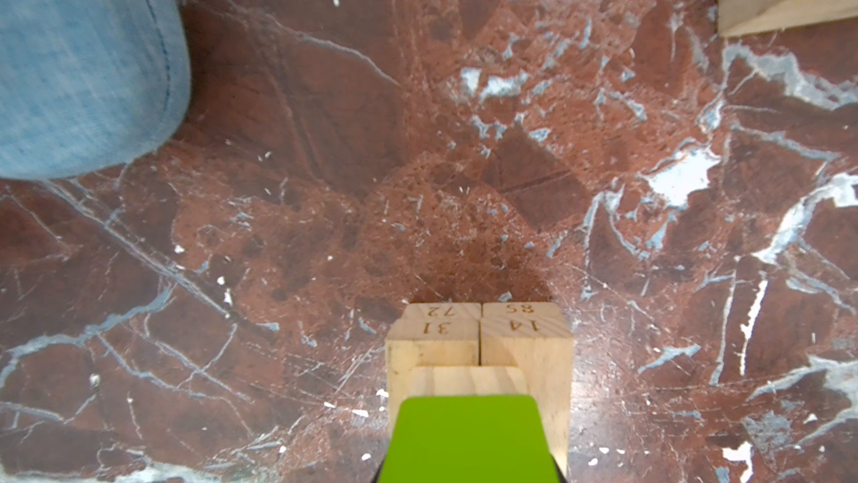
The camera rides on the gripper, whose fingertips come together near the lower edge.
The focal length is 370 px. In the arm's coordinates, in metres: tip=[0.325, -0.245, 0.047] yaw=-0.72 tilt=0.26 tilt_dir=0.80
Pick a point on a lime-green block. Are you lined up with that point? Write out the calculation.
Lime-green block: pixel (468, 450)
Where the gripper would land: (473, 391)
Error right in the picture ~ -0.001 m
Error up in the picture ~ 0.024 m (measured parallel to the ground, though from here the point appears below the landing spot)
Picture right, in the arm's axes = (cos(yaw), sin(yaw)) = (cos(-0.72), sin(-0.72)) = (0.752, -0.659)
Picture up, in the arm's axes = (-sin(yaw), cos(yaw)) = (0.659, 0.752)
Move = error right * picture right + error up * picture up = -0.001 * (0.752, -0.659) + 0.024 * (0.659, 0.752) = (0.015, 0.019) m
Target = tip + move = (0.325, -0.245) + (0.015, 0.019) = (0.340, -0.226) m
Distance to move = sqrt(0.015**2 + 0.019**2) = 0.024 m
Lined up (within 0.02 m)? 0.024 >= 0.02, so no
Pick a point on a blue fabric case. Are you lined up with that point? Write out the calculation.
Blue fabric case: pixel (52, 46)
Where the gripper would land: (473, 391)
Error right in the picture ~ -0.088 m
Error up in the picture ~ 0.096 m
Picture right, in the arm's axes = (cos(yaw), sin(yaw)) = (cos(-0.72), sin(-0.72)) = (0.752, -0.659)
Picture up, in the arm's axes = (-sin(yaw), cos(yaw)) = (0.659, 0.752)
Move = error right * picture right + error up * picture up = -0.088 * (0.752, -0.659) + 0.096 * (0.659, 0.752) = (-0.003, 0.130) m
Target = tip + move = (0.325, -0.245) + (-0.003, 0.130) = (0.322, -0.115) m
Distance to move = sqrt((-0.003)**2 + 0.130**2) = 0.130 m
Lined up (within 0.02 m)? 0.130 >= 0.02, so no
